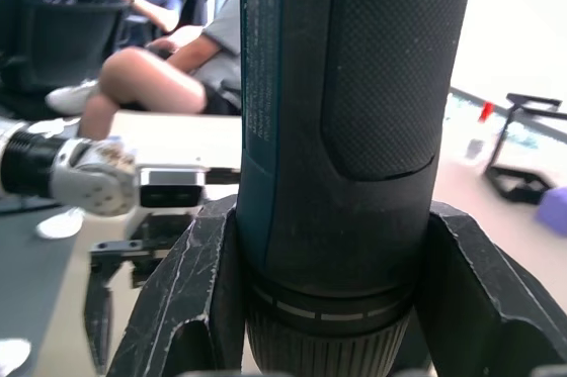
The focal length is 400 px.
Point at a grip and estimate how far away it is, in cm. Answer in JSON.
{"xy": [353, 5], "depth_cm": 5.4}
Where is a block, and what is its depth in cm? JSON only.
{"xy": [565, 210], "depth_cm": 51.6}
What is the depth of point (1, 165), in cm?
32.9
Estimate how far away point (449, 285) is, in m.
0.070
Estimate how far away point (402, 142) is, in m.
0.062
